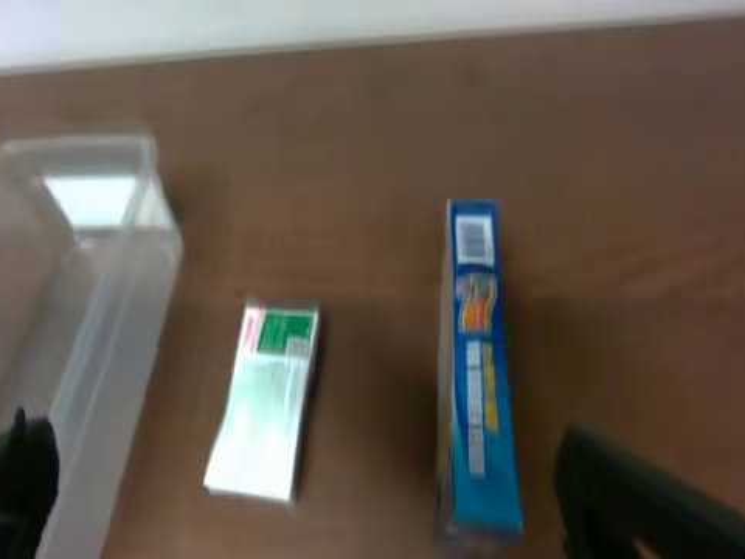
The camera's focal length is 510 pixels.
To blur out the container at (20, 323) for privacy, which half of the image should I blur, right or left?
Answer: Left
Would pulling the container at (20, 323) to the left bring it closer to the centre of the photo?
Answer: No
